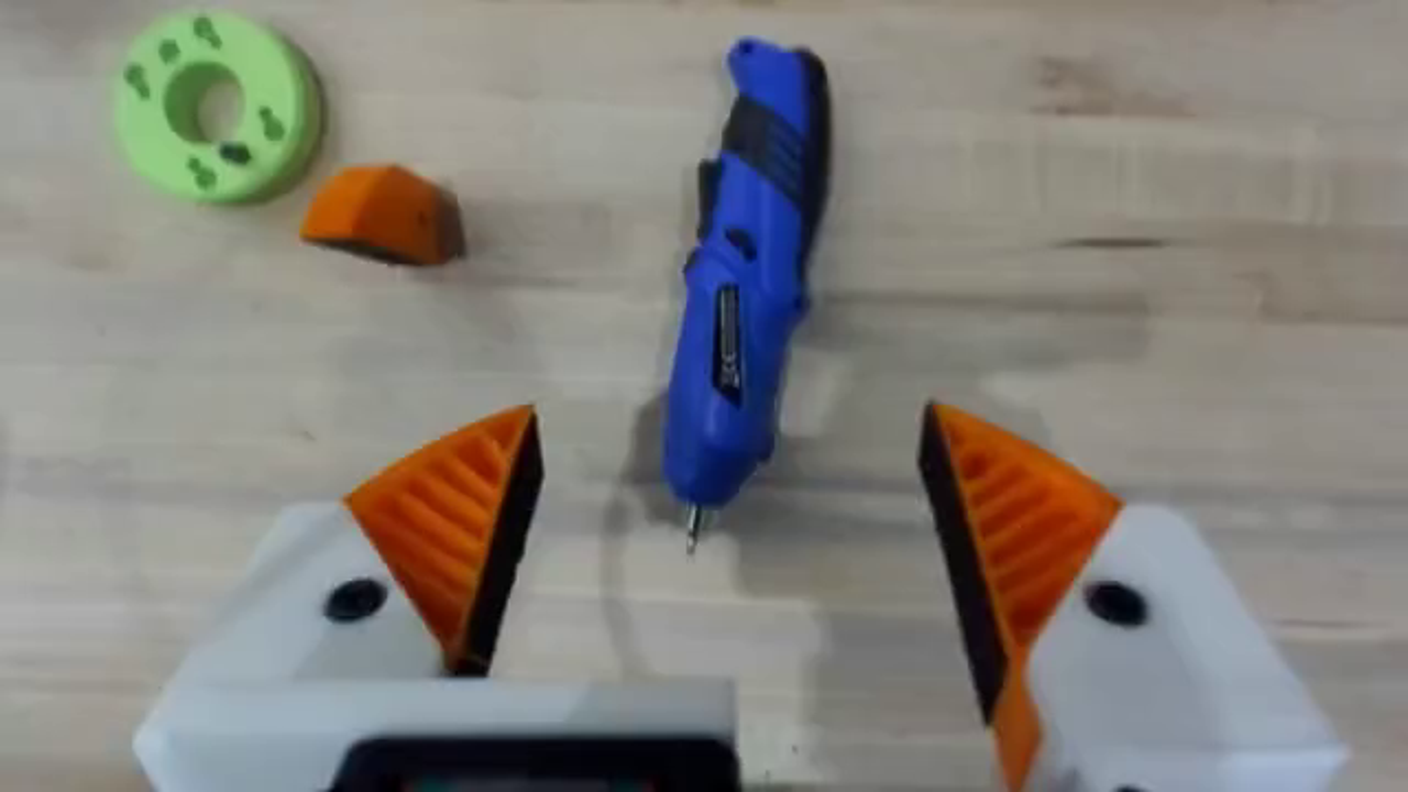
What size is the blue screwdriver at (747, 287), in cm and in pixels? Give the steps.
Physical size ≈ 19.5 cm
Edge pixels: (718, 508), (780, 47)
Size in pixels = √((780 - 718)² + (508 - 47)²) = 465 px
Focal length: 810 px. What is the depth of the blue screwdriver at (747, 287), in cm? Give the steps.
Depth = focal length × physical size / size in pixels = 810 × 19.5 / 465 = 34.0 cm
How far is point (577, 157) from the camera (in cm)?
37.5
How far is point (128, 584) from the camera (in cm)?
39.0
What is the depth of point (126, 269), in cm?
38.6
